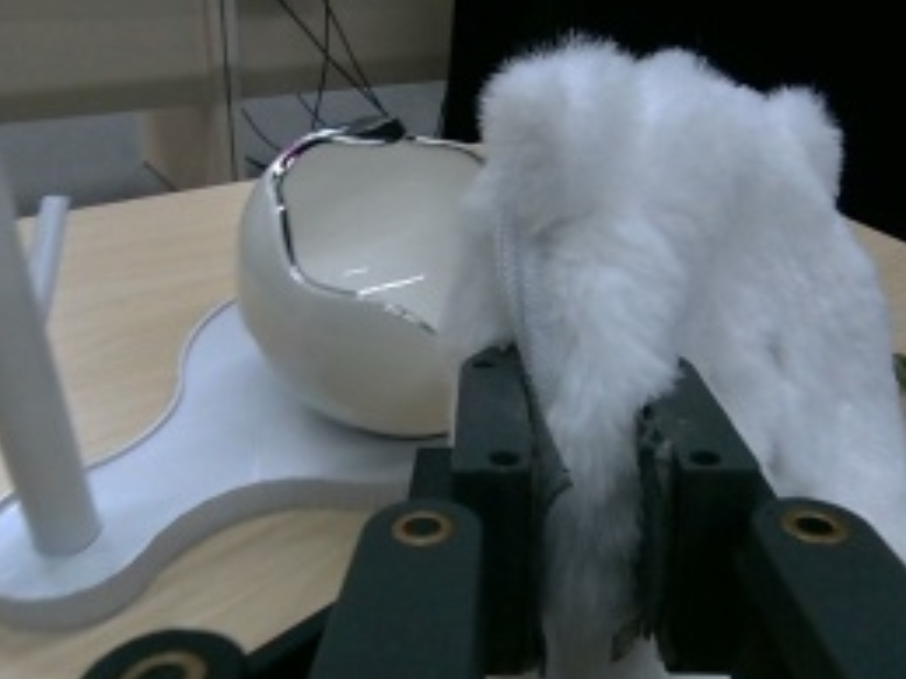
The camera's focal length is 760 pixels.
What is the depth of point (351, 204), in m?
0.324
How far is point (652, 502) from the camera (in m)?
0.086
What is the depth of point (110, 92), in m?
1.505
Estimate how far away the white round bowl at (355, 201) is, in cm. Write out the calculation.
Real size ~ 11.7 cm
Edges: (336, 419), (366, 130)
Apparent size = sqrt((366 - 336)**2 + (419 - 130)**2) = 291 px
Distance from the camera = focal length * real size / apparent size = 760 * 11.7 / 291 = 30.6 cm
